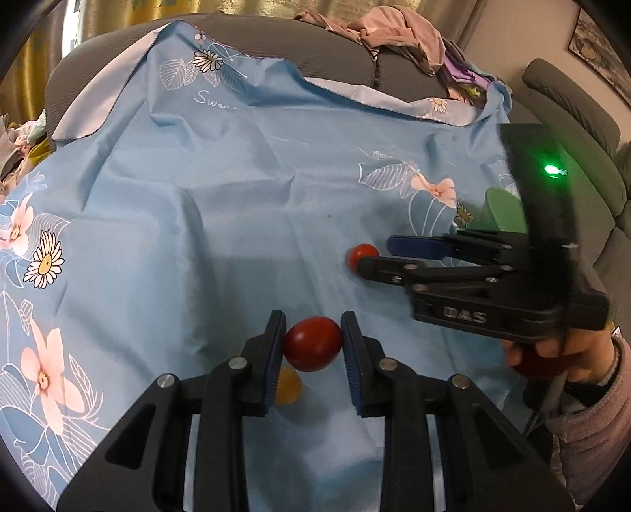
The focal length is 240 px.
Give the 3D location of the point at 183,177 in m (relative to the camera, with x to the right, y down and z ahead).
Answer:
(-0.129, -0.078, 0.201)

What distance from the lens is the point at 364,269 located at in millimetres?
174

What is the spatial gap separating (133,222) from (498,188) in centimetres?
43.7

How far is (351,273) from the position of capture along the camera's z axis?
21.1cm

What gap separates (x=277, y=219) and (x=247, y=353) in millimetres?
157

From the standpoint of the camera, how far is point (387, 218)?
26.3cm

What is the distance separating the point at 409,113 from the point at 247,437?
25.88 inches

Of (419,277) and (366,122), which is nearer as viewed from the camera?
(419,277)

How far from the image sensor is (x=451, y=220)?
248 mm

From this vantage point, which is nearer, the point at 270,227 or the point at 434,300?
the point at 434,300

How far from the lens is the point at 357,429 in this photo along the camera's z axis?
0.133 m

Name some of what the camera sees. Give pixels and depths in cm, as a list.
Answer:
- yellow fruit (287, 388): 12.7 cm
- oval red tomato (312, 344): 9.9 cm
- blue floral cloth (221, 205): 19.9 cm
- grey sofa (343, 51): 39.3 cm

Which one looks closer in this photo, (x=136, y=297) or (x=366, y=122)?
(x=136, y=297)

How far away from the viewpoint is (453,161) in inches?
18.36

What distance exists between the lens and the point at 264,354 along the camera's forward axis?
8.2cm

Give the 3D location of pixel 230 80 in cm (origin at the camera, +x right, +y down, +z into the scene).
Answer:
(-15.3, -31.4, 32.5)

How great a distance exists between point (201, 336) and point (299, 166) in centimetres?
18.9

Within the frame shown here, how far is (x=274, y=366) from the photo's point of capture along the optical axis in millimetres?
85
